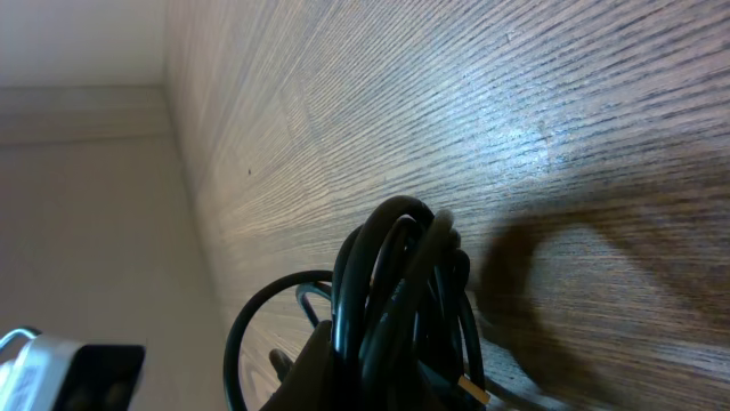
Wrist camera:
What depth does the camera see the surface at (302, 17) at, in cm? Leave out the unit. 23
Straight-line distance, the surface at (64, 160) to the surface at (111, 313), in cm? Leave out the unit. 31
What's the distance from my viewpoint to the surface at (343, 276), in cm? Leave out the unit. 9
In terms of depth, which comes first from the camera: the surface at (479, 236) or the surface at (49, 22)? surface at (479, 236)
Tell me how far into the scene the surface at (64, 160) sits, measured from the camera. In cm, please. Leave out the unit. 70
